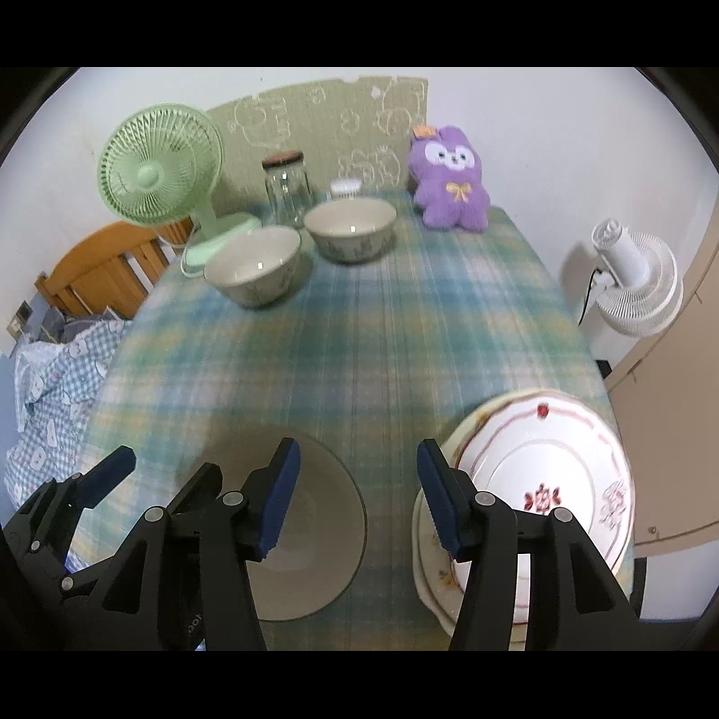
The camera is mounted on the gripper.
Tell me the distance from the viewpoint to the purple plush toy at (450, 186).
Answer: Estimated at 35.4 centimetres.
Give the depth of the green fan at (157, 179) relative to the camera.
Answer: Around 23.2 centimetres.
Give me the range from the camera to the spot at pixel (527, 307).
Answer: Maybe 30.3 centimetres.
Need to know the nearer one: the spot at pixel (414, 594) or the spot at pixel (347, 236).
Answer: It's the spot at pixel (414, 594).
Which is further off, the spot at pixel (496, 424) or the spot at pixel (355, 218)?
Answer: The spot at pixel (355, 218) is farther.
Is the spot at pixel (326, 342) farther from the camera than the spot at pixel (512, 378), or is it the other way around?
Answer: The spot at pixel (326, 342) lies farther out.
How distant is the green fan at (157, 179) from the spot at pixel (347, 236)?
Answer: Somewhere around 29.0 centimetres.
